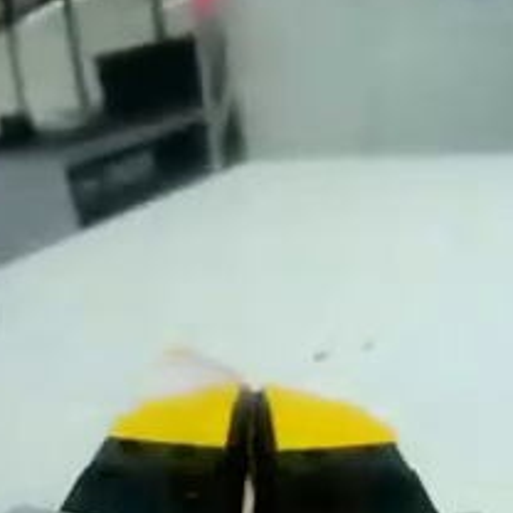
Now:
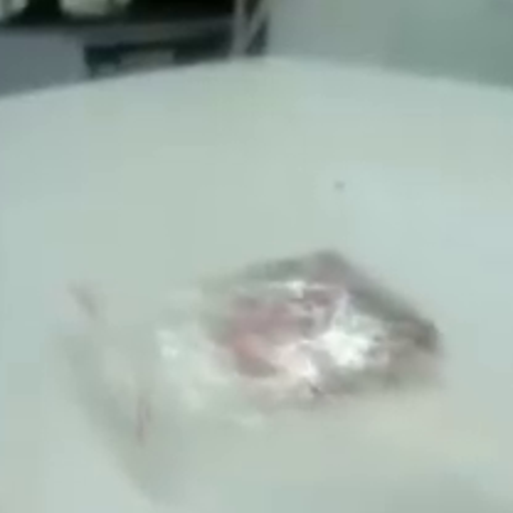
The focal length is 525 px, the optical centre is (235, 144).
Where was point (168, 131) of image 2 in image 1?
[153, 299]
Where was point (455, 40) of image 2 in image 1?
[423, 86]
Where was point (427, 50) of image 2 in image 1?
[399, 101]
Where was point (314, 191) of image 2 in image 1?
[297, 358]
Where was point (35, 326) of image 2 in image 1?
out of view
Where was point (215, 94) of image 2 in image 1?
[194, 233]
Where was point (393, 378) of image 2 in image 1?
out of view
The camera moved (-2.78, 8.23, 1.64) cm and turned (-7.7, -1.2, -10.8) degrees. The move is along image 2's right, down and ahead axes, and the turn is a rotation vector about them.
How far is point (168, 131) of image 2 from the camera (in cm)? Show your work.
Match in image 1: (153, 299)
Lens distortion: too large to triangulate
Depth ≈ 51.3 cm
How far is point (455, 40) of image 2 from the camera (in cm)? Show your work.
Match in image 1: (423, 86)
Lens distortion: too large to triangulate
Depth ≈ 239.8 cm
